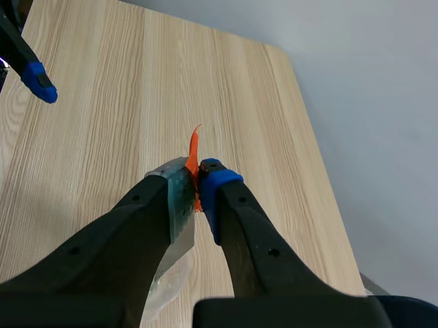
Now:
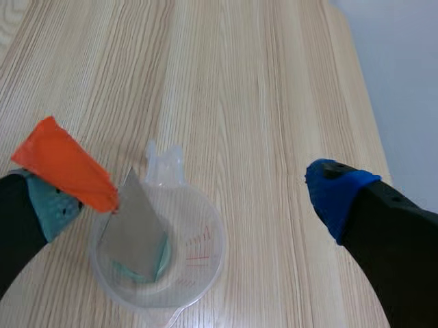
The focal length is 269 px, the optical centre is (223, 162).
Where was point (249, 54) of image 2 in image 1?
[206, 104]
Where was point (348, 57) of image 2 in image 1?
[290, 91]
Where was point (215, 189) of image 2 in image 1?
hidden
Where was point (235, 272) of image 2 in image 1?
[207, 280]
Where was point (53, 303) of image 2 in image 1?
hidden
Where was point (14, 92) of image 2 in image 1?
[27, 166]
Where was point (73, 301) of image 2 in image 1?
hidden
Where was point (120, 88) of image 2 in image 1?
[105, 150]
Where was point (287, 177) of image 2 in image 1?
hidden
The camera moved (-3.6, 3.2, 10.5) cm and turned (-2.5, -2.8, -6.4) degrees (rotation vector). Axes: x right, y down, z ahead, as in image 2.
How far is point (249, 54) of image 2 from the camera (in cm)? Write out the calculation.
In image 1: (206, 104)
Lens distortion: small
Without the rotation = (206, 104) rotated by (2.5, 2.8, 6.4) degrees = (226, 91)
Disparity in y = 91 - 54 = 37 px
Pixels from centre = 91 - 162 = -71 px
Depth = (focal length * move down - pixels from centre * move ahead) / disparity = (269 * 3.2 - (-71) * 10.5) / 37 = (860.8 - (-745.5)) / 37 = 1606.3 / 37 = 43.4 cm
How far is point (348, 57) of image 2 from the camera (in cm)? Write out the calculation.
In image 1: (290, 91)
Lens distortion: small
Without the rotation = (290, 91) rotated by (2.5, 2.8, 6.4) degrees = (313, 86)
Disparity in x = 313 - 348 = -35 px
Pixels from centre = 313 - 223 = 90 px
Depth = (focal length * move right - pixels from centre * move ahead) / disparity = (269 * (-3.6) - 90 * 10.5) / (-35) = (-968.4 - 945) / (-35) = -1913.4 / (-35) = 54.7 cm
